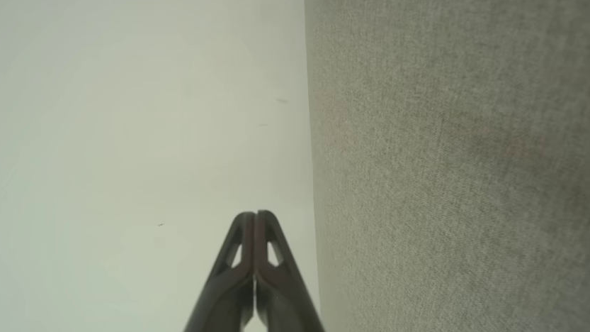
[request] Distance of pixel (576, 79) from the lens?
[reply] 11 centimeters
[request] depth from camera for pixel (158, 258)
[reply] 60 centimeters
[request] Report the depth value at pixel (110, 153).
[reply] 50 centimeters
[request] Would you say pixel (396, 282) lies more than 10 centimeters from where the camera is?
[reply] yes
